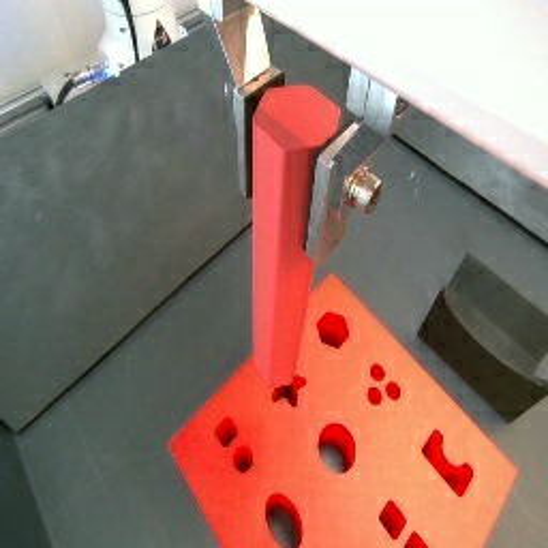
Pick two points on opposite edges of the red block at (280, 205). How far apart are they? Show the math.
Real size ~ 14.7 cm
Edges: (254, 364), (301, 87)
Size in pixels = sqrt((301 - 254)**2 + (364 - 87)**2) = 281 px
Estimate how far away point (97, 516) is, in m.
0.334
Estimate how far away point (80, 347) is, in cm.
39.4
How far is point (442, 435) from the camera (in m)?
0.321
